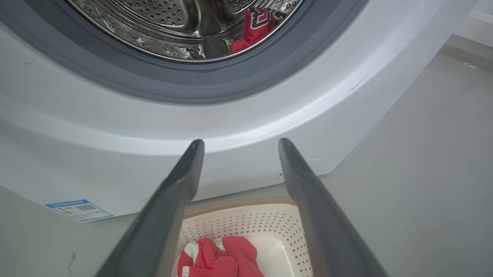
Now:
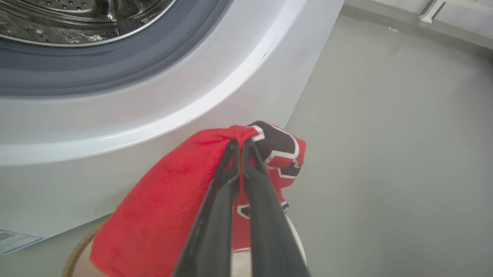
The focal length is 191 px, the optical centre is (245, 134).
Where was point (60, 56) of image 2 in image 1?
[178, 71]
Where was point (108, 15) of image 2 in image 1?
[196, 32]
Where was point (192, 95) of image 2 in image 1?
[272, 116]
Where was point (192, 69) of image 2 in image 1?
[280, 94]
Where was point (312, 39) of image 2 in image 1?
[401, 78]
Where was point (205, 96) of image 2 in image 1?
[283, 119]
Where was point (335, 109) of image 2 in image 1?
[397, 145]
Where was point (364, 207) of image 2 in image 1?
[421, 259]
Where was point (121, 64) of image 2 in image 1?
[227, 85]
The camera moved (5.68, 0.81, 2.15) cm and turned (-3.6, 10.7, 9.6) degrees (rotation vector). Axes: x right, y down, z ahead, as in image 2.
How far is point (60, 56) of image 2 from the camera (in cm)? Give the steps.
Same point in image 1: (178, 71)
Lens distortion: too large to triangulate
Depth ≈ 19.5 cm
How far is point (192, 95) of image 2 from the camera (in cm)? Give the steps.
Same point in image 1: (272, 116)
Lens distortion: small
Corrected for the turn = (272, 116) rotated by (3.6, -10.7, -9.6) degrees = (232, 103)
Shift in x = 232 - 192 = 40 px
Pixels from centre = 232 - 245 = -13 px
Depth = (focal length * move right - pixels from centre * move ahead) / shift = (191 * 5.68 - (-13) * 2.15) / 40 = (1084.88 - (-27.95)) / 40 = 1112.83 / 40 = 27.8 cm
